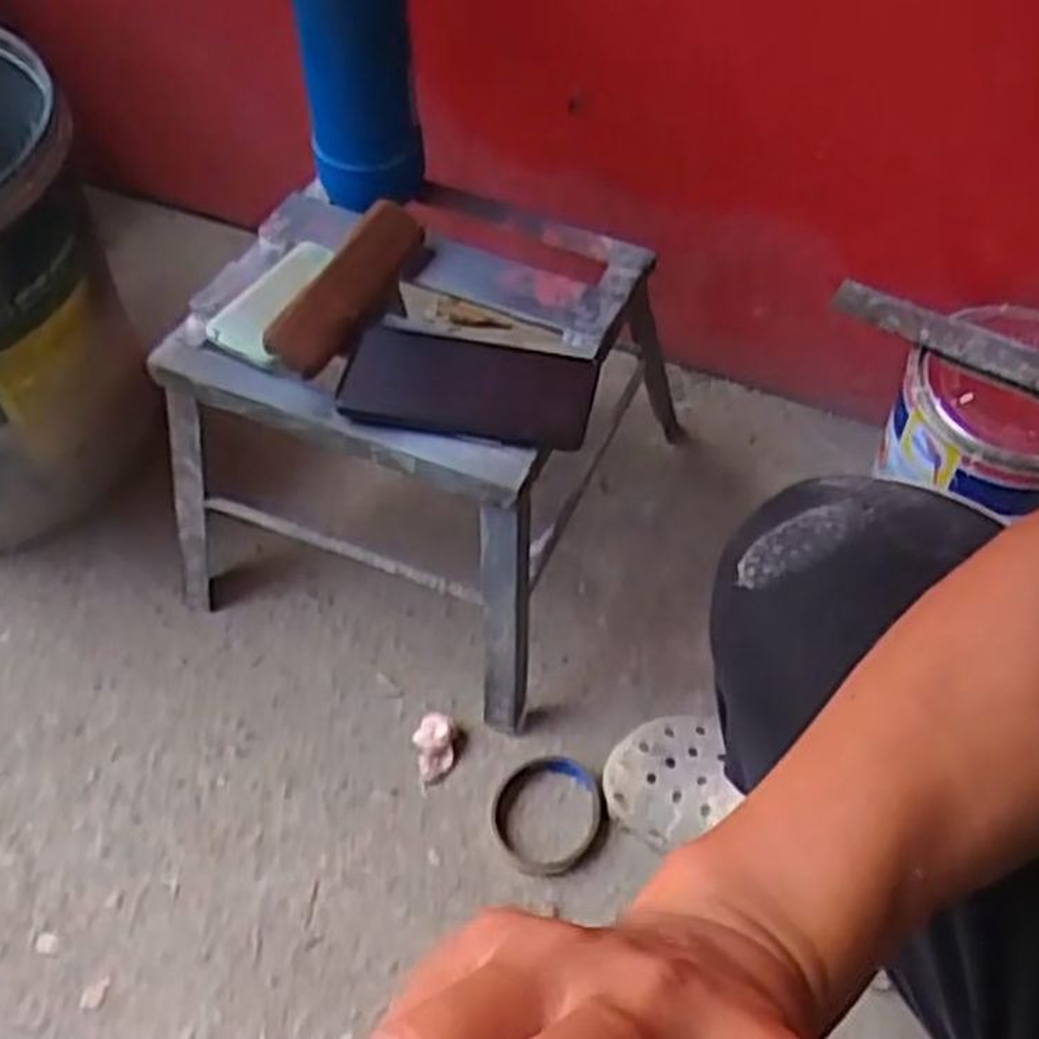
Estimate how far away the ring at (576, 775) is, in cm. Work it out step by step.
Opposite edges: (548, 755), (548, 877)
Physical span ≈ 9.0 cm
Span in the image = 877 - 755 = 122 px
Focal length ≈ 1070 px
Depth = focal length × physical span / span in the image = 1070 × 9.0 / 122 = 78.9 cm
